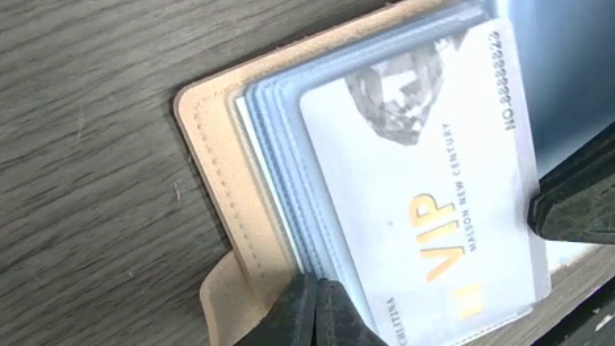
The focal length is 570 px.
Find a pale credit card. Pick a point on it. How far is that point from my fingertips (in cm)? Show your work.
Where the fingertips would meet: at (311, 293), depth ≈ 14.9 cm
Pale credit card: at (418, 123), depth ≈ 13.7 cm
Ahead = object depth − fingertip depth = 13.7 − 14.9 = -1.2 cm
Right of the fingertips ≈ 2.6 cm
Down from the fingertips ≈ -4.2 cm
Total distance = √(ahead² + right² + down²) = √((-1.2)² + 2.6² + (-4.2)²) = 5.1 cm
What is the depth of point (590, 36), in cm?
17.8
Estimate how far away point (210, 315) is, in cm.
14.1
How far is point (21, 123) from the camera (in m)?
0.112
